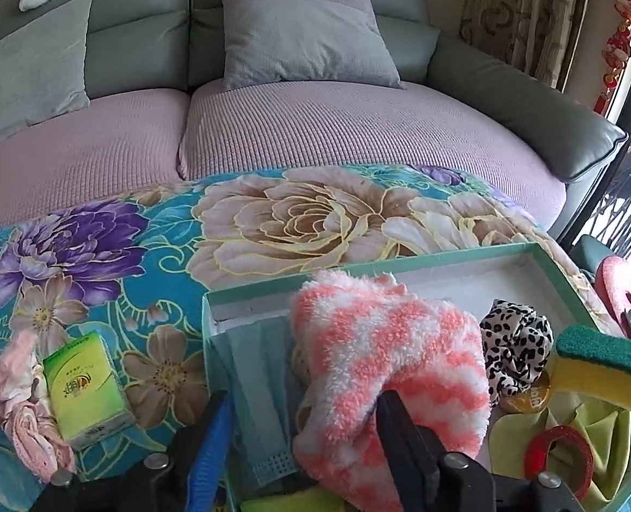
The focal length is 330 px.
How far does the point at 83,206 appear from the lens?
0.994 ft

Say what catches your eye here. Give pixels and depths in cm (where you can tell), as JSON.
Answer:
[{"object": "fluffy pink-and-white sock", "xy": [386, 358], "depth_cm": 10.8}, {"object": "red tape ring", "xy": [558, 461]}, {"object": "teal-rimmed box", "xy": [413, 266], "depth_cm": 23.0}, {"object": "leopard scrunchie", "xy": [515, 342], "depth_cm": 16.8}, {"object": "blue face mask", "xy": [260, 390], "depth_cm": 14.7}, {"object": "sponge", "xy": [612, 369]}]

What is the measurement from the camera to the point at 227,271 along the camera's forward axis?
0.249m

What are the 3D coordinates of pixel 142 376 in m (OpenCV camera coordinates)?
(-0.109, 0.073, 0.178)

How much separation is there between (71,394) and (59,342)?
67mm

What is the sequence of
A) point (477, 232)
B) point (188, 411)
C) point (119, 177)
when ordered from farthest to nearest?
point (119, 177)
point (477, 232)
point (188, 411)

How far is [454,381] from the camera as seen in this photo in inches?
4.50

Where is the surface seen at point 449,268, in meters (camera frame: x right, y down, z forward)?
(0.102, 0.007, 0.241)

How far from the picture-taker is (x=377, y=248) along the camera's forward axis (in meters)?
0.284

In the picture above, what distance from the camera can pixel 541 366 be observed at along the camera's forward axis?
0.158m

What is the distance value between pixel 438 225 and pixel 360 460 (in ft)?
0.863

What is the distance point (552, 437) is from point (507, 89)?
2.965 ft

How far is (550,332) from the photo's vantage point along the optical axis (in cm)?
17.9

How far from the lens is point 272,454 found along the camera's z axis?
0.419ft

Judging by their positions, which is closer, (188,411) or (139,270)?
(188,411)

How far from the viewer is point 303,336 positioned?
0.117 meters

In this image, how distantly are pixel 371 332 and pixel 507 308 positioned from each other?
0.121 m

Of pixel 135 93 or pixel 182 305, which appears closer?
pixel 182 305
